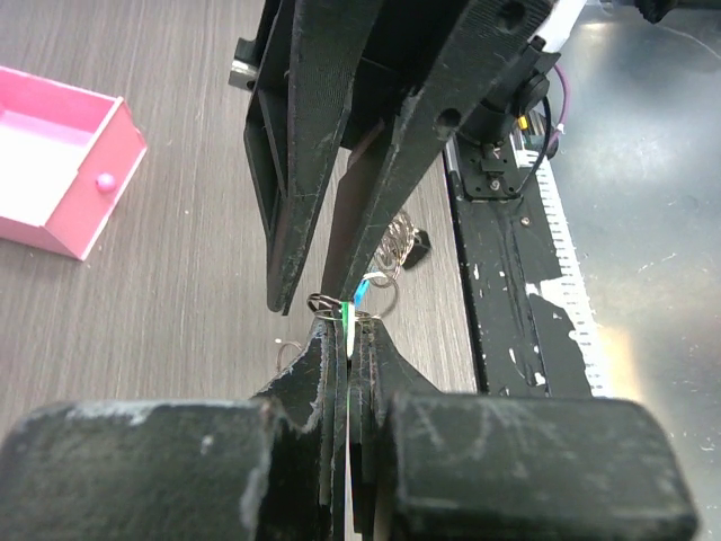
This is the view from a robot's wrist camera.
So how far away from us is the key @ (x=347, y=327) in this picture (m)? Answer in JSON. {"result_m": 0.131}
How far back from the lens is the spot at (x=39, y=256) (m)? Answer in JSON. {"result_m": 0.433}
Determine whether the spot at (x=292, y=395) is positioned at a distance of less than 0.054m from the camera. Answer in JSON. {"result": false}
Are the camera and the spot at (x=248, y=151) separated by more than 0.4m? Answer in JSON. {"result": false}
